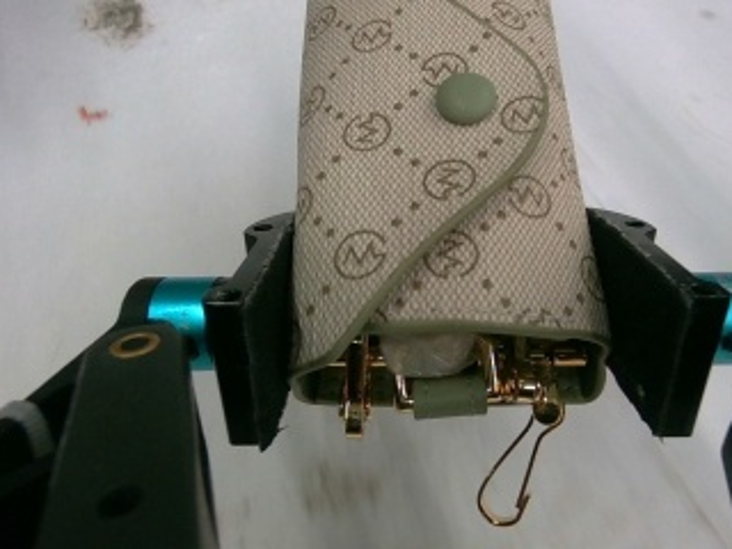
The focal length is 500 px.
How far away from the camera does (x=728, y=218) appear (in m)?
0.169

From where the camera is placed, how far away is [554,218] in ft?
0.288

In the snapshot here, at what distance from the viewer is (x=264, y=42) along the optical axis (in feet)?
0.696

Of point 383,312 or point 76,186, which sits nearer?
point 383,312

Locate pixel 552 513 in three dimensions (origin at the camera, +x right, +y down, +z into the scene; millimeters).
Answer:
(50, 64, 129)

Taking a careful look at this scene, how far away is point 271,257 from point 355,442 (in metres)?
0.072

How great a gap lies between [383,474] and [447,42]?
0.108 meters

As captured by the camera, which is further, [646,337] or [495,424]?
[495,424]

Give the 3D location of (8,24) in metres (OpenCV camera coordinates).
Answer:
(-0.149, -0.105, 0.218)

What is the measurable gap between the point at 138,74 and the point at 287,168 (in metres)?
0.078

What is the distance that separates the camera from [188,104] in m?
0.197

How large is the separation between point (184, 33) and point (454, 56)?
0.163 metres

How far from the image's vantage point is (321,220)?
0.090 meters

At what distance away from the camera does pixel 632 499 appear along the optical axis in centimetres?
13.0

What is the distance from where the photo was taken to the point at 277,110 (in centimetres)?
19.5

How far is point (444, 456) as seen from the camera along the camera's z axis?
0.447 ft

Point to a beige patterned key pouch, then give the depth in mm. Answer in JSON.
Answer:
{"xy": [442, 195], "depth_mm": 86}

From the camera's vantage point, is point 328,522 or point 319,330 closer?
point 319,330
